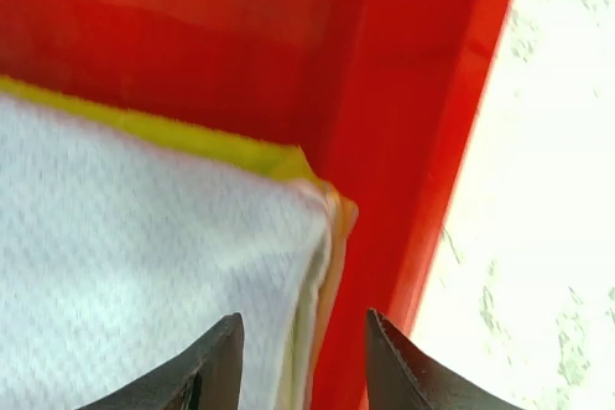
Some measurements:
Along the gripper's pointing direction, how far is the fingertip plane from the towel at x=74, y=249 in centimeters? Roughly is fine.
Approx. 2 centimetres.
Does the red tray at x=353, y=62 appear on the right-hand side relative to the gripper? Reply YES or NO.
YES.
